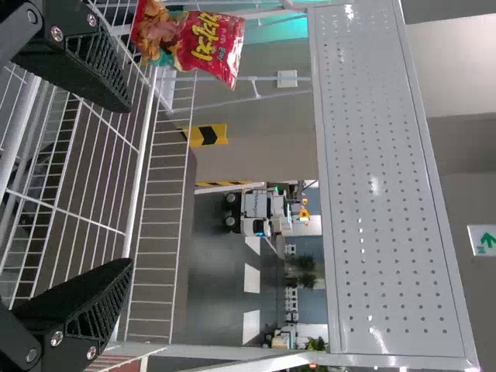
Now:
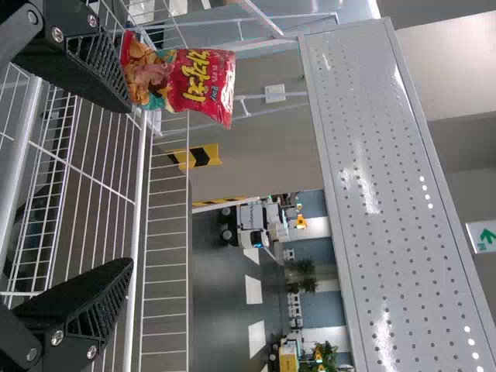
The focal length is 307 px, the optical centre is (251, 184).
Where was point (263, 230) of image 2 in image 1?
[266, 219]
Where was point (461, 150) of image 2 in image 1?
[469, 151]
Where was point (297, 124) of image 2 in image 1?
[306, 110]
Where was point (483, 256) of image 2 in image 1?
[481, 259]
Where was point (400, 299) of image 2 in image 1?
[376, 253]
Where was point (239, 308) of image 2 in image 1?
[236, 296]
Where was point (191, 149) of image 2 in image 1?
[200, 128]
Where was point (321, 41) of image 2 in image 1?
[328, 14]
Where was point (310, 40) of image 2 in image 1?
[318, 13]
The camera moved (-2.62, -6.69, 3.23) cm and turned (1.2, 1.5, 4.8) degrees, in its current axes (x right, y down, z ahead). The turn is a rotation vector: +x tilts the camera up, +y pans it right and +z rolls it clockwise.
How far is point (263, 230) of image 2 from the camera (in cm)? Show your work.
In image 1: (266, 219)
Lens distortion: small
Corrected for the turn = (266, 219) rotated by (-1.2, -1.5, -4.8) degrees = (261, 224)
Shift in y = 224 - 230 = -6 px, too small to triangulate
Estimated depth: about 461.5 cm
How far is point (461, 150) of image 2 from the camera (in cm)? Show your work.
In image 1: (469, 151)
Lens distortion: small
Corrected for the turn = (469, 151) rotated by (-1.2, -1.5, -4.8) degrees = (453, 141)
Shift in y = 141 - 150 = -9 px, too small to triangulate
Estimated depth: about 192.1 cm
